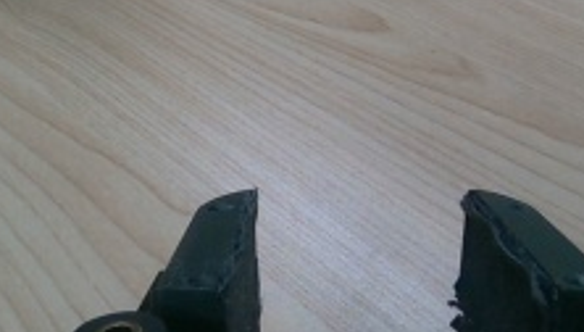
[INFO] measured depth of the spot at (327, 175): 176 mm
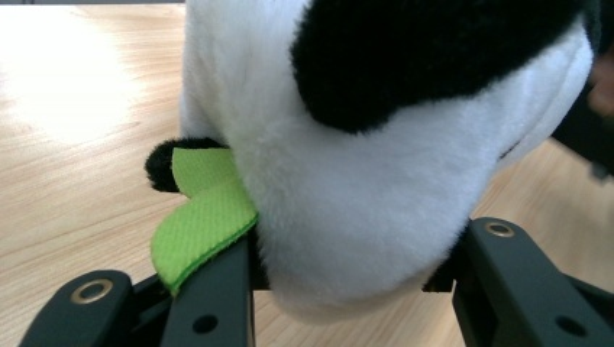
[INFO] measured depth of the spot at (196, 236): 67 mm
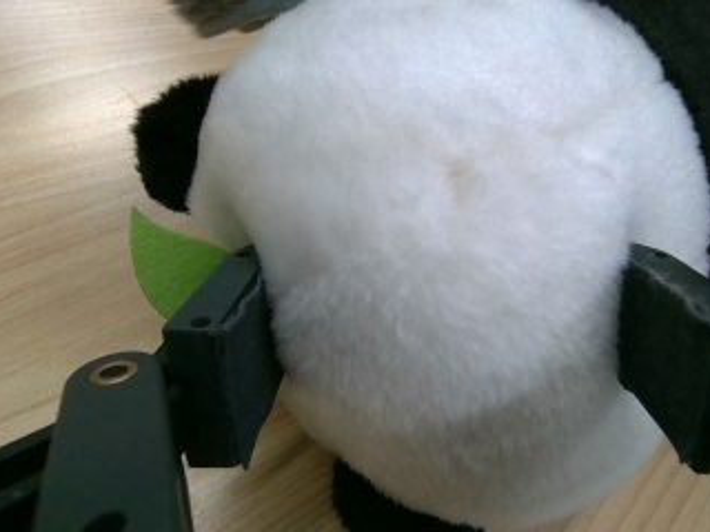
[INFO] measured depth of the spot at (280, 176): 94 mm
